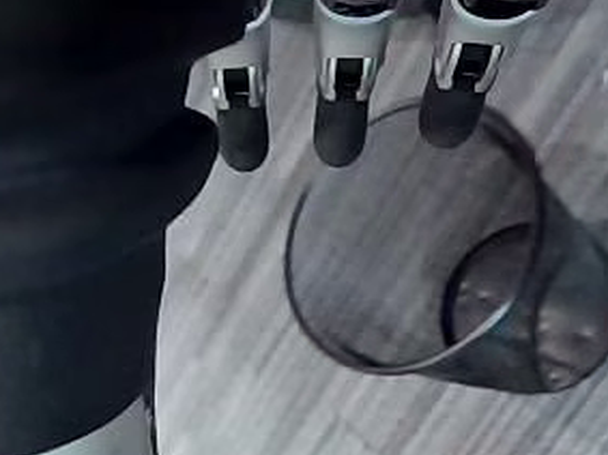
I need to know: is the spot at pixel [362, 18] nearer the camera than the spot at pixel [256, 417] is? yes
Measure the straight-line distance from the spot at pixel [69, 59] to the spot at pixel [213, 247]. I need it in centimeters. approximately 101.7 cm
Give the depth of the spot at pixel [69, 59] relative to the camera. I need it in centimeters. approximately 6.8 cm
